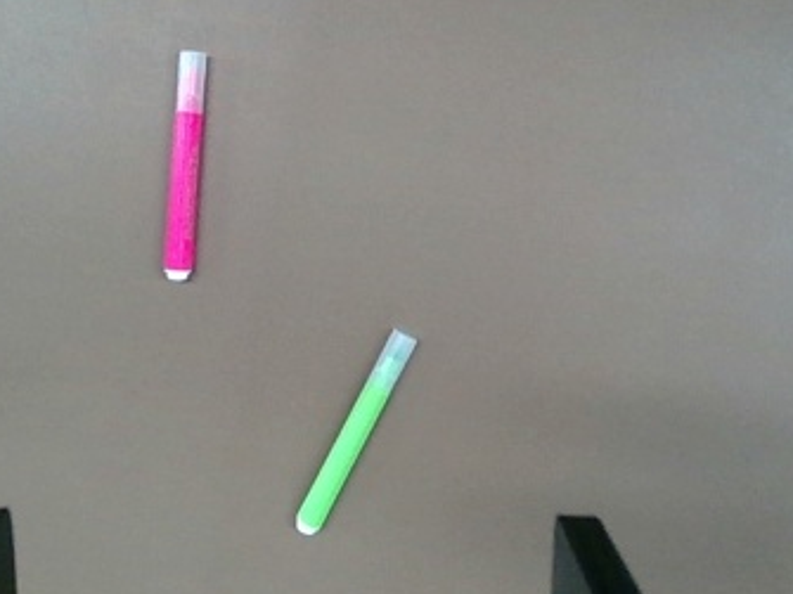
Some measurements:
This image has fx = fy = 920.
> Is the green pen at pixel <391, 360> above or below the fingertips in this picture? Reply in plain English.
In the picture, the green pen at pixel <391, 360> is above the fingertips.
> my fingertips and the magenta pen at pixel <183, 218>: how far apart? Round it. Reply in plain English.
The distance separating the magenta pen at pixel <183, 218> from the fingertips is 38 cm.
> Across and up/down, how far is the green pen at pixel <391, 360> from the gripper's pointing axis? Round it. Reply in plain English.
The sideways and vertical offset from the gripper's axis to the green pen at pixel <391, 360> is 4 cm to the right and 7 cm down.
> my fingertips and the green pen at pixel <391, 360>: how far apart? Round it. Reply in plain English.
The distance separating the green pen at pixel <391, 360> from the fingertips is 38 cm.
